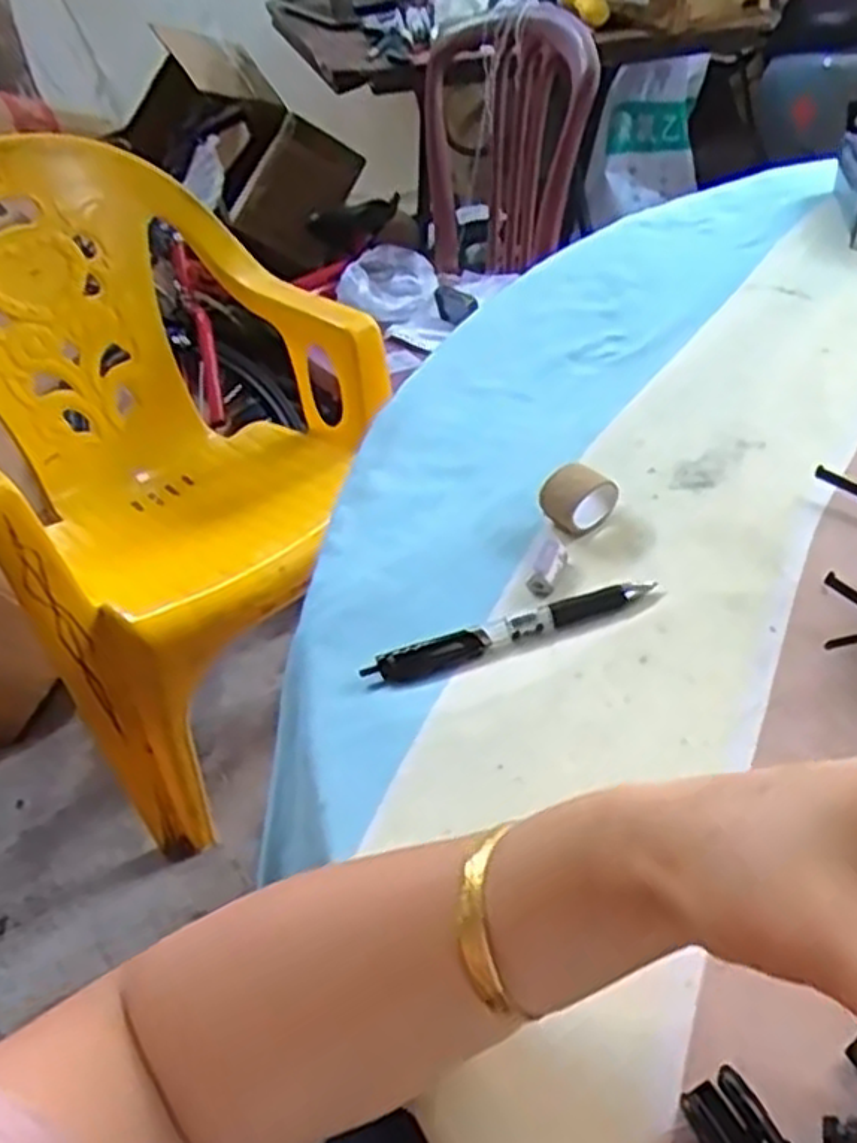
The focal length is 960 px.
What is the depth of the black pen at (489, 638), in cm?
45.7
